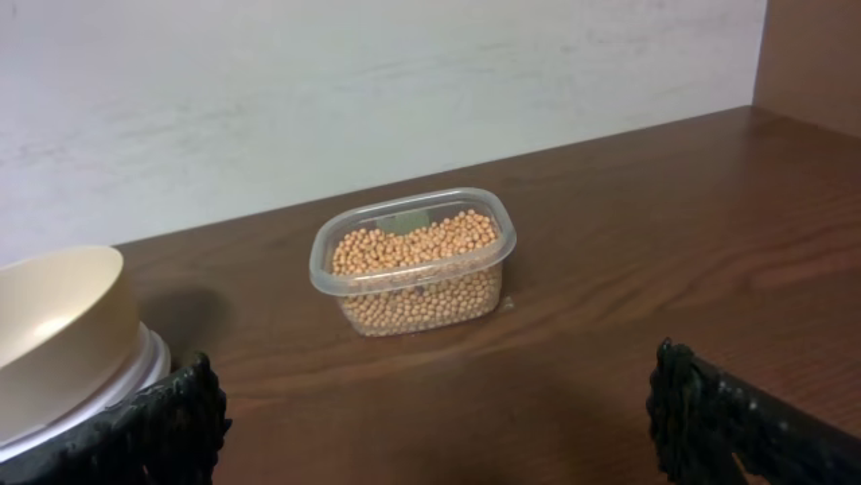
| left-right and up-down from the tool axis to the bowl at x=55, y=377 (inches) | left 9.0, then down 4.5 |
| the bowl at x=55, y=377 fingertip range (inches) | 11.3 |
